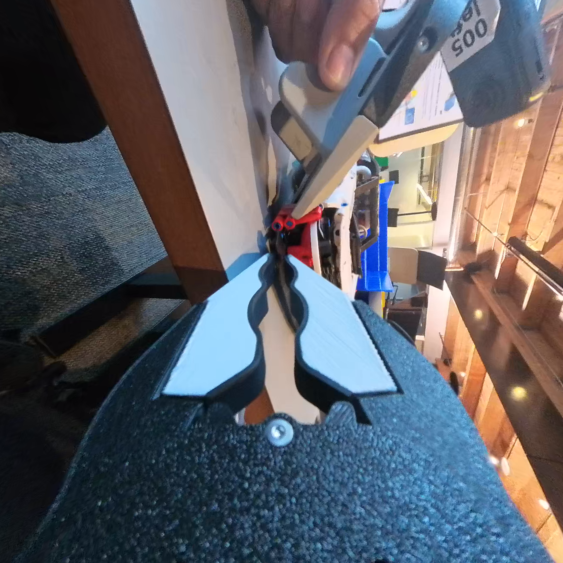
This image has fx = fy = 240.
I need to know which of the spot at pixel [244, 169] and the spot at pixel [213, 86] is farther from the camera.
the spot at pixel [244, 169]

Need depth of the spot at pixel [510, 148] from the camera.
470.7cm

How far from the camera would you say the spot at pixel [101, 176] is?
69.9cm

Could you tell me how far apart the spot at pixel [550, 193] and the spot at pixel [89, 176] really are?
625.5cm

